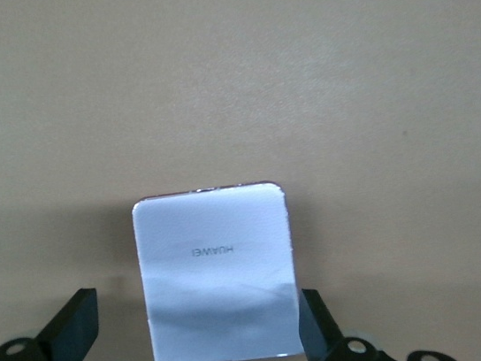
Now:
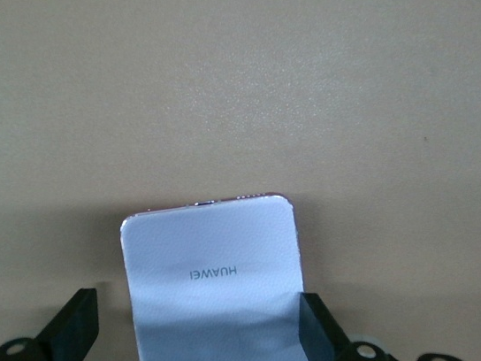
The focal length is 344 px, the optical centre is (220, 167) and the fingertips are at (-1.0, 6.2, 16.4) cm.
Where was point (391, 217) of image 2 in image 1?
[374, 203]
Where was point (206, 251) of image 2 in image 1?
[206, 232]
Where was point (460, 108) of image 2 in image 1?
[435, 105]
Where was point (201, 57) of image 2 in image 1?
[203, 60]
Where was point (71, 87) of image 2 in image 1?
[87, 86]
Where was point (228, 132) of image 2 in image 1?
[228, 126]
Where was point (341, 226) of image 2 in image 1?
[329, 211]
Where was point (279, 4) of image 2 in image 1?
[274, 12]
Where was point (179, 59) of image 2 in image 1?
[183, 61]
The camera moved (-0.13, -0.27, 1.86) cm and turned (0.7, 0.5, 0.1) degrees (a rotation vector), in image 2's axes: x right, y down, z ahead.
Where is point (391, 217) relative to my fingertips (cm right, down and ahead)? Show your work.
In image 1: (374, 203)
Lens distortion: small
Corrected for the turn = (374, 203) rotated by (-0.7, -0.5, -0.1) degrees = (371, 207)
Shift in x = 371 - 391 = -20 px
Pixels from centre = 371 - 220 = 151 px
Depth = (focal length * move right - pixels from centre * move ahead) / shift = (344 * (-0.13) - 151 * 1.86) / (-20) = (-44.72 - 280.86) / (-20) = -325.58 / (-20) = 16.3 cm
Right of the camera = (x - centre x) * depth / focal length = (391 - 220) * 16.3 / 344 = 8.1 cm
Down from the camera = (y - centre y) * depth / focal length = (217 - 167) * 16.3 / 344 = 2.4 cm
From the fingertips = (right, down, depth) - fingertips = (8.1, 2.4, 16.3) - (-1.0, 6.2, 16.4) = (9.1, -3.8, -0.1) cm
Would closing now pinch that exact spot? no
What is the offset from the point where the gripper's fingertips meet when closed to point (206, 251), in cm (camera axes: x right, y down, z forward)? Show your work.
In image 1: (206, 232)
Lens distortion: small
Corrected for the turn = (206, 232) rotated by (-0.7, -0.5, -0.1) degrees = (203, 236)
Shift in y = 236 - 251 = -15 px
Pixels from centre = 236 - 167 = 69 px
Depth = (focal length * move down - pixels from centre * move ahead) / shift = (344 * (-0.27) - 69 * 1.86) / (-15) = (-92.88 - 128.34) / (-15) = -221.22 / (-15) = 14.7 cm
Right of the camera = (x - centre x) * depth / focal length = (206 - 220) * 14.7 / 344 = -0.6 cm
Down from the camera = (y - centre y) * depth / focal length = (251 - 167) * 14.7 / 344 = 3.6 cm
From the fingertips = (right, down, depth) - fingertips = (-0.6, 3.6, 14.7) - (-1.0, 6.2, 16.4) = (0.4, -2.6, -1.7) cm
Would closing now pinch that exact spot? no
